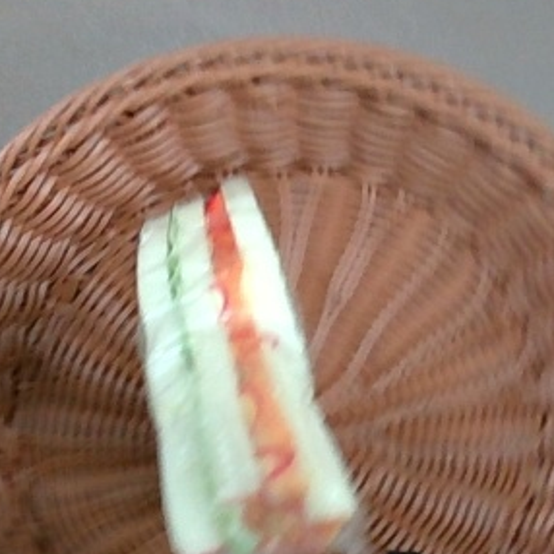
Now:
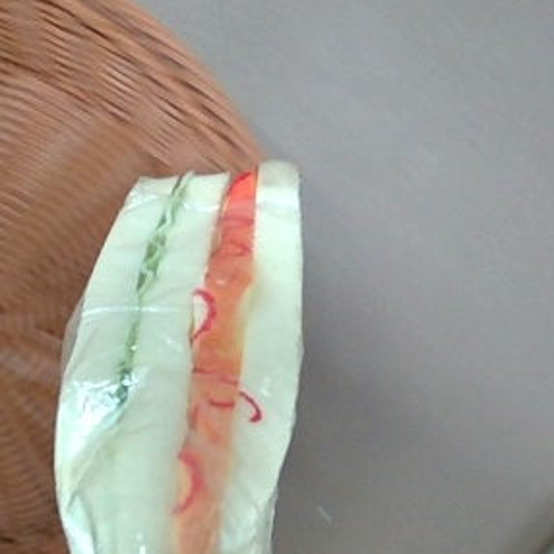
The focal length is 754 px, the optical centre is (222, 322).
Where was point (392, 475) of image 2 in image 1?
out of view
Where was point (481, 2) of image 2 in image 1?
out of view
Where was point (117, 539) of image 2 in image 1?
moved
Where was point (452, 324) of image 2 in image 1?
out of view
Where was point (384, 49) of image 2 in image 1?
out of view
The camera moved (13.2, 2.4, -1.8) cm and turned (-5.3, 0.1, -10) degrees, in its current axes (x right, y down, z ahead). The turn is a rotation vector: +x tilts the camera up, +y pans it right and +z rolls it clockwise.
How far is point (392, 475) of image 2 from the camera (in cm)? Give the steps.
In image 1: out of view, so can't triangulate
Depth ≈ 35.6 cm
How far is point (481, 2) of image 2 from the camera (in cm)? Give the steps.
In image 1: out of view, so can't triangulate
Depth ≈ 31.5 cm
